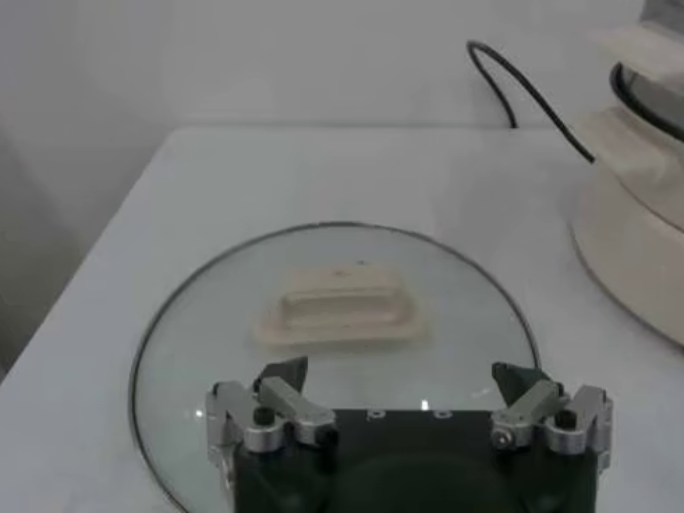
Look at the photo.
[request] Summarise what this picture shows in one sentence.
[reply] A robot gripper is over a round glass lid with a cream handle on a white surface, with a cream appliance and a black cord to the right.
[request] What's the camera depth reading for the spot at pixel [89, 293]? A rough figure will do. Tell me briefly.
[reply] It's roughly 0.39 m from the lens.
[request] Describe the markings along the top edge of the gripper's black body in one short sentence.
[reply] There are a few small, pale markings along the edge.
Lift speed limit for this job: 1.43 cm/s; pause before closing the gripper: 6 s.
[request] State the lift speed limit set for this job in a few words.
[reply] 1.43 cm/s
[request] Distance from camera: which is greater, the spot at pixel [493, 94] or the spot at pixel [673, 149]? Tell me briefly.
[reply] Farther: the spot at pixel [493, 94]
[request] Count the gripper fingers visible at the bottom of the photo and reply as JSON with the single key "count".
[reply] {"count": 2}
